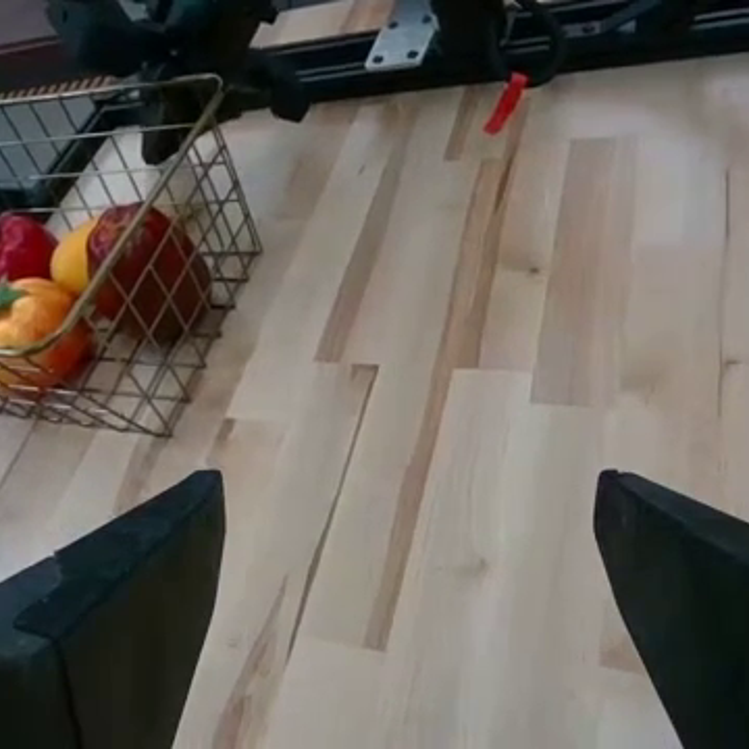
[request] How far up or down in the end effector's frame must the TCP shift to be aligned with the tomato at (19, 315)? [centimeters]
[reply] 4.9 down
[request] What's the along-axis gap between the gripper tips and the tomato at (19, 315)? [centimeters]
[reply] 31.2
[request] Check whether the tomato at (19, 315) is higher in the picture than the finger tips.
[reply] yes
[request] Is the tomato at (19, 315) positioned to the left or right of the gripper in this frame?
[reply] left
